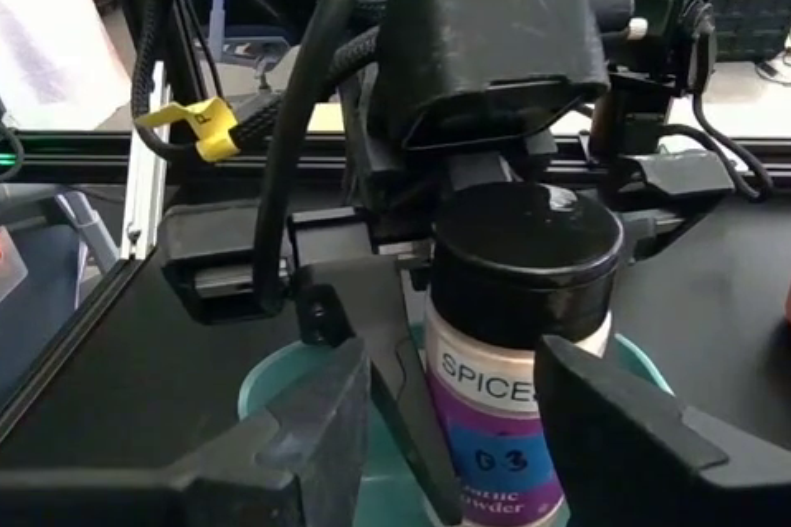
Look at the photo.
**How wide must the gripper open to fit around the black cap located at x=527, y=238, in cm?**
4.1

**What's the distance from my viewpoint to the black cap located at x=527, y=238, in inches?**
5.0

